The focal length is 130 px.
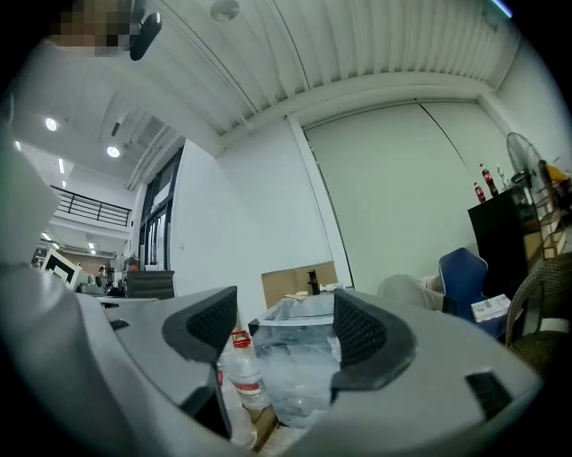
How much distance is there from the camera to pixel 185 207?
1.830 metres

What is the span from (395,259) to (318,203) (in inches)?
32.01

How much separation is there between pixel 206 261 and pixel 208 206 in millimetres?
684

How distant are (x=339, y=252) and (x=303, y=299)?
414mm

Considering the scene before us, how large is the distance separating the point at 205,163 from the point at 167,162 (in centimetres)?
315.1

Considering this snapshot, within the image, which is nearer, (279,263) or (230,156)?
(279,263)

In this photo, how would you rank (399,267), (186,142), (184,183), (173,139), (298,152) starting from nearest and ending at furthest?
(399,267)
(298,152)
(184,183)
(186,142)
(173,139)

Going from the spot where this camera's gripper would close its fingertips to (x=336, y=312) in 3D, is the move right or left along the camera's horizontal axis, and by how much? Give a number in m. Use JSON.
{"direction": "right", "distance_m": 0.043}

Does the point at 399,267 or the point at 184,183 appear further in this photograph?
the point at 184,183

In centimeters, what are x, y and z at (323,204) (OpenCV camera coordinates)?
(30.7, -16.9, 103.7)

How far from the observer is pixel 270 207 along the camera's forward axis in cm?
125.1

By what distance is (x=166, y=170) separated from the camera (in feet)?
10.884

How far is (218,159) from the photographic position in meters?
1.733

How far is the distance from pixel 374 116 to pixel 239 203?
1950 mm

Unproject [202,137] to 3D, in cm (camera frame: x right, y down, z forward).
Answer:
(-110.2, -119.4, 146.7)

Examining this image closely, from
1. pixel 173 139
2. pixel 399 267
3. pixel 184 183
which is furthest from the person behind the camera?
pixel 173 139

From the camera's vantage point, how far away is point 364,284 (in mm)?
993

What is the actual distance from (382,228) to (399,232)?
0.550 feet

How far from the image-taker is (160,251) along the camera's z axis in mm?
2504

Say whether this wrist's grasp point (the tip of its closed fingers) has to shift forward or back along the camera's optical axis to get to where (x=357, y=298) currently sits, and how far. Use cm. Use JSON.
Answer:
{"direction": "back", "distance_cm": 4.0}

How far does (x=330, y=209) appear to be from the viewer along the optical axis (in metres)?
1.008

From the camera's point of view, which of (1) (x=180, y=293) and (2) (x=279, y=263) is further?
(1) (x=180, y=293)

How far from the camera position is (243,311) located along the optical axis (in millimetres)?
1145

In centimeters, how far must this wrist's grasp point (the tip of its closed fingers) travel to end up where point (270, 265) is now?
107.4

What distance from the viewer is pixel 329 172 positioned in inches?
50.60

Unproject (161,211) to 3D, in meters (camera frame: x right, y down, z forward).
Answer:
(-3.190, -0.393, 2.785)

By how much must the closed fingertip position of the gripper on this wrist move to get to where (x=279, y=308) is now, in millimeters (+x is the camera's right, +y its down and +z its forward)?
(-23, 446, 638)
